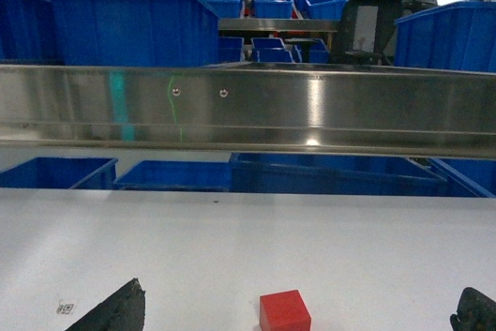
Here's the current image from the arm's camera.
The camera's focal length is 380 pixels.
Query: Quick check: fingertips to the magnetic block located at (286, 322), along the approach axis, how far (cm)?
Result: 14.0 centimeters
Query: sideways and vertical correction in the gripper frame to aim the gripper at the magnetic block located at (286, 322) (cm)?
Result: 0.4 centimeters right, 15.7 centimeters down
